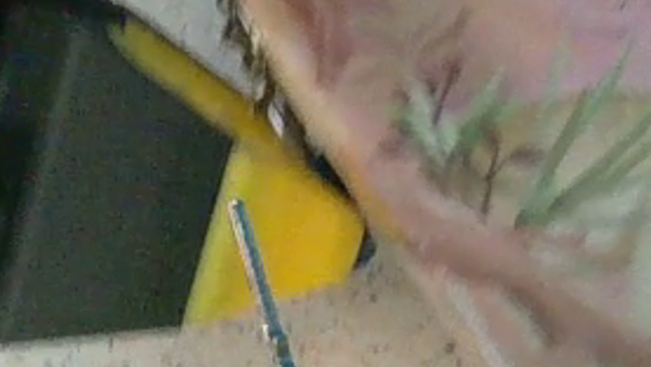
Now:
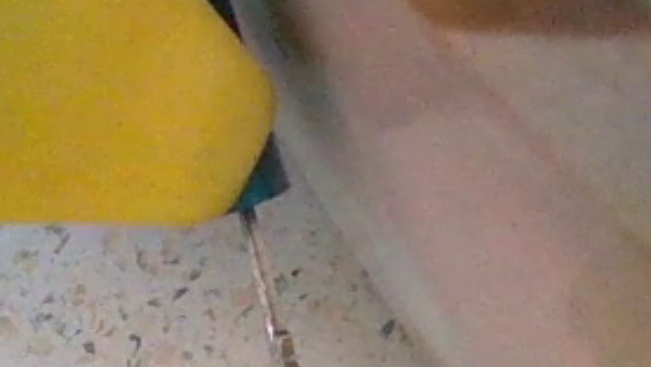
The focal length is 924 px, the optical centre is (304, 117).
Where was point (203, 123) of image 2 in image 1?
[322, 205]
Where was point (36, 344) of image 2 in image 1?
[229, 341]
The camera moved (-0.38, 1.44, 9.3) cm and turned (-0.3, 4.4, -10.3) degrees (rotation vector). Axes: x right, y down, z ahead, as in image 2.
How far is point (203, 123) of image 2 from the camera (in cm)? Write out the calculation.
In image 1: (322, 205)
Lens distortion: small
With the camera's turn undone = (322, 205) rotated by (0.3, -4.4, 10.3) degrees = (236, 196)
Disparity in y = 196 - 123 = 73 px
Pixels from centre = 196 - 117 = 79 px
Depth = (focal length × move down - pixels from centre × move ahead) / disparity = (924 × 1.44 - 79 × 9.3) / 73 = (1330.56 - 734.7) / 73 = 595.86 / 73 = 8.2 cm
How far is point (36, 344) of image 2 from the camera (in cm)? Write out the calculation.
In image 1: (229, 341)
Lens distortion: small
With the camera's turn undone = (229, 341) rotated by (0.3, -4.4, 10.3) degrees = (119, 315)
Disparity in x = 119 - 36 = 83 px
Pixels from centre = 119 - 304 = -185 px
Depth = (focal length × move right - pixels from centre × move ahead) / disparity = (924 × (-0.38) - (-185) × 9.3) / 83 = (-351.12 - (-1720.5)) / 83 = 1369.38 / 83 = 16.5 cm
